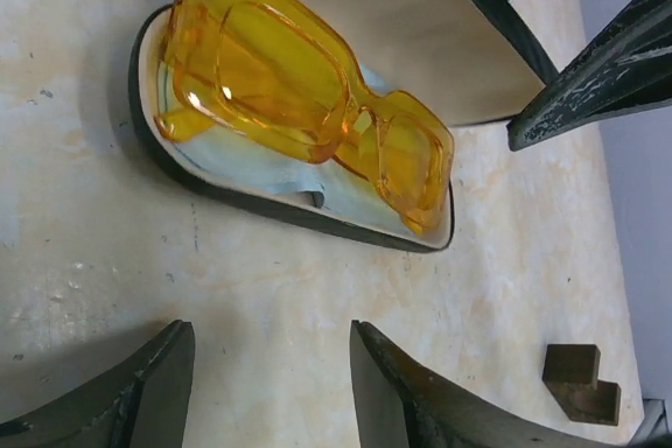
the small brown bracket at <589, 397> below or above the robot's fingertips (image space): below
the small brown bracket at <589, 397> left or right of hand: right
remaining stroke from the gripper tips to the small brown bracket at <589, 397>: 7.3 centimeters
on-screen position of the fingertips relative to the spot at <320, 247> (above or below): below
